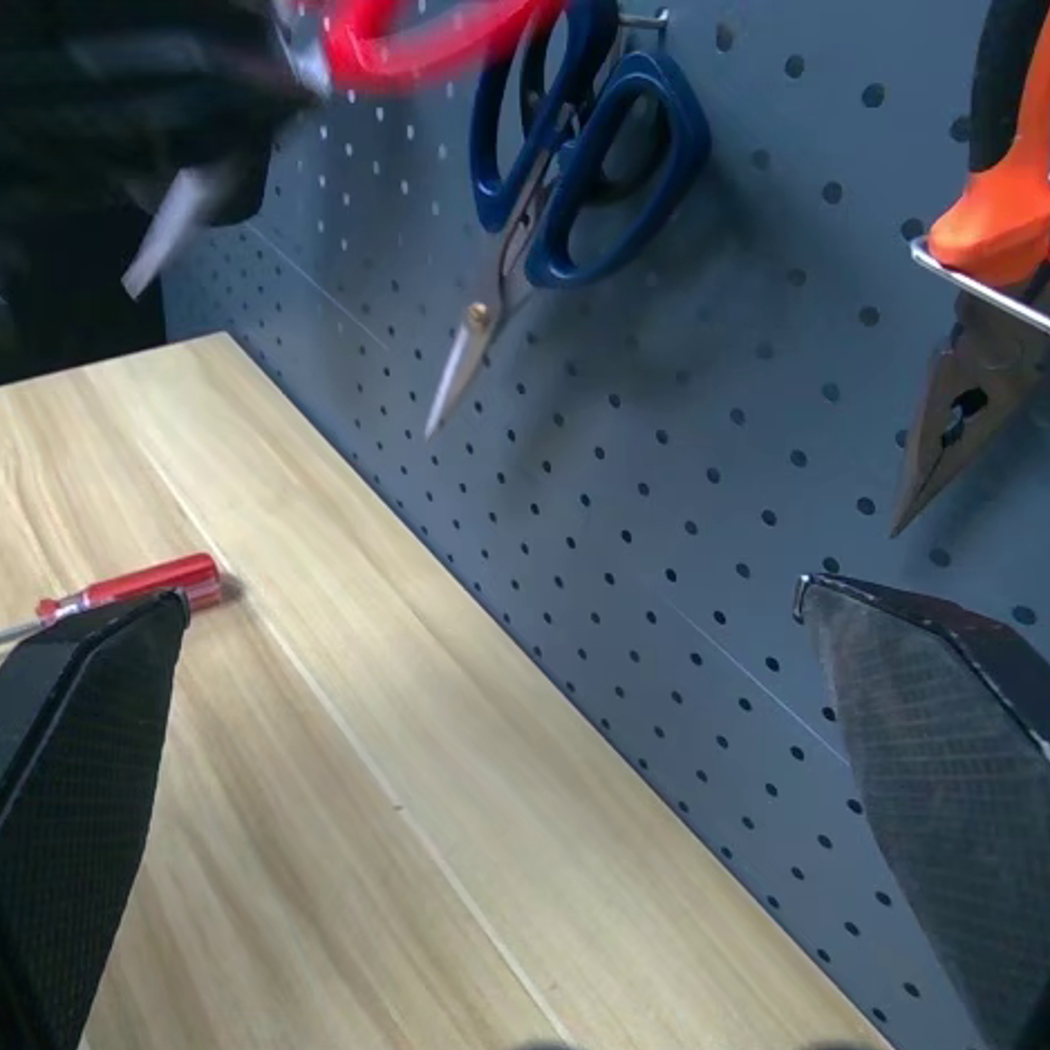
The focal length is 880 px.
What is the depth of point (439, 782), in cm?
37.3
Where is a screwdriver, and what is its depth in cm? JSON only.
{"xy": [193, 572], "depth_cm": 43.3}
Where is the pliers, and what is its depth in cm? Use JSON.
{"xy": [999, 247], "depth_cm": 16.0}
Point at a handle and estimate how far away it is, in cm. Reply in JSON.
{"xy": [641, 77], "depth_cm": 24.9}
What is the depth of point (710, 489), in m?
0.299
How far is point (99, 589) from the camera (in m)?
0.421
